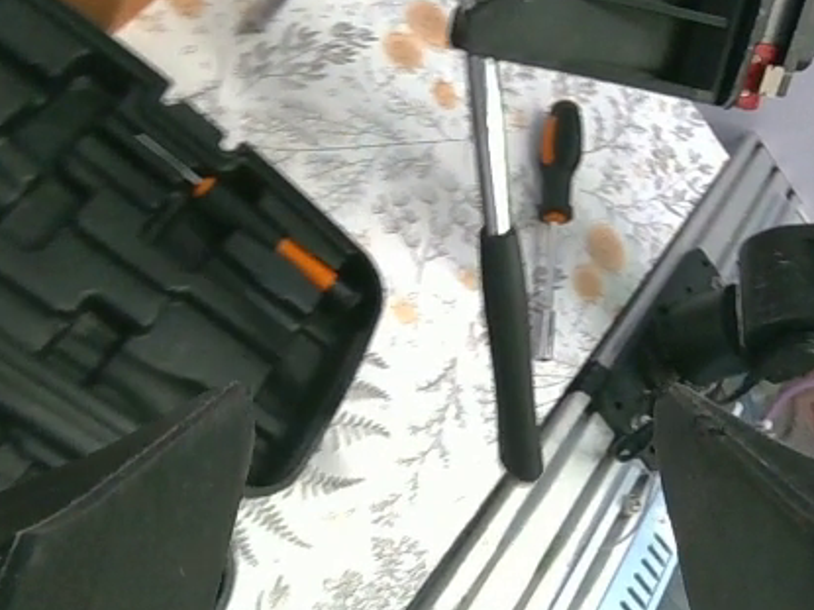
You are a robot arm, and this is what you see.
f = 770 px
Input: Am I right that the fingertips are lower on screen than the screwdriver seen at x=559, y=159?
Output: yes
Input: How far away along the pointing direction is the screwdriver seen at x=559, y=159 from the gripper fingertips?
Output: 0.33 m
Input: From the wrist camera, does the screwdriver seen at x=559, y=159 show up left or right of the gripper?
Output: right
